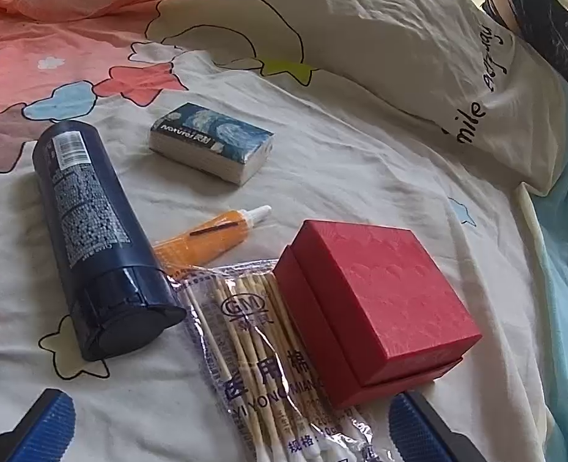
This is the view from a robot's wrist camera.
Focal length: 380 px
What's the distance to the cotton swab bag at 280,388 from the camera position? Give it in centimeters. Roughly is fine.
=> about 12 cm
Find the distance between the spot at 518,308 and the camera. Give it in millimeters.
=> about 218 mm
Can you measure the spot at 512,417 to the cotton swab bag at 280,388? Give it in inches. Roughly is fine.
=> about 5 in
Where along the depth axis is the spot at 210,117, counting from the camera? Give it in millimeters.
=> about 226 mm
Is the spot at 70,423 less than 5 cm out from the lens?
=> no
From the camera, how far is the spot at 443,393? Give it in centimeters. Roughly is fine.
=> about 16 cm
